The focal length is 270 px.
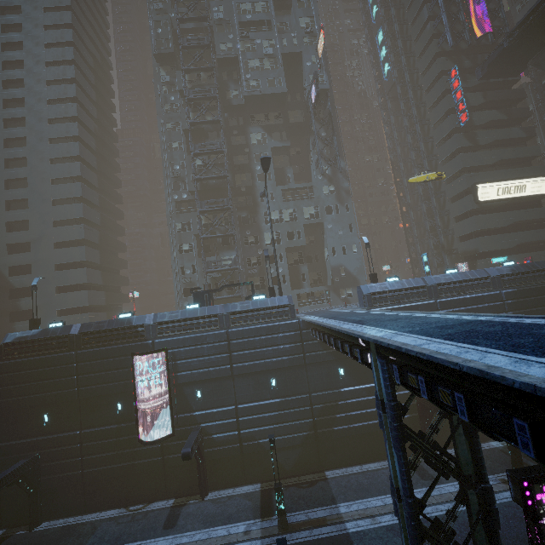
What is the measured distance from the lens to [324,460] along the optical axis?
21.6m

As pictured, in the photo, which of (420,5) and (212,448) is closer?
(212,448)

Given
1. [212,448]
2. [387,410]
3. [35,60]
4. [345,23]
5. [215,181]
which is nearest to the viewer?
[387,410]

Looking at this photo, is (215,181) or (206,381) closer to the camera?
(206,381)

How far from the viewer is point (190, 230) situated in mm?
37750

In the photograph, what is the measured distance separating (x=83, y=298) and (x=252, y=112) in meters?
34.9

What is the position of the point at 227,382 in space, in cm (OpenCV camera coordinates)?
(-361, 890, 2200)

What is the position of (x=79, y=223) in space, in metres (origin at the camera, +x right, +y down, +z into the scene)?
(-27.10, -6.88, 38.28)

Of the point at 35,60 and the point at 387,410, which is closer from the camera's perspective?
the point at 387,410

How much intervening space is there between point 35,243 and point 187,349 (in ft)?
100

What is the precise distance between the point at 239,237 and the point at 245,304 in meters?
15.2

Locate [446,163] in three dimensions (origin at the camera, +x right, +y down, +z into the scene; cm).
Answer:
(2608, -1626, 4081)

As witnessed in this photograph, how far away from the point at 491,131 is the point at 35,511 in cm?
6401

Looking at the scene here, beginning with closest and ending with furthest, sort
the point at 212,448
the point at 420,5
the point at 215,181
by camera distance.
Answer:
the point at 212,448
the point at 215,181
the point at 420,5

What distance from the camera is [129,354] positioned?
71.4ft

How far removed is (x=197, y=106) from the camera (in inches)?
1467

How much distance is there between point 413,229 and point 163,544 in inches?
1959

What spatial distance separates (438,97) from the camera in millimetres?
40844

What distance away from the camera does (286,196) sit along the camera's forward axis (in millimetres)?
39875

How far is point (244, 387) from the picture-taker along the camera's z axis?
72.3 feet

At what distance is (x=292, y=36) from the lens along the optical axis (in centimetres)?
3869

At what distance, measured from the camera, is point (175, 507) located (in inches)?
778

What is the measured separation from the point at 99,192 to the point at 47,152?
810 cm
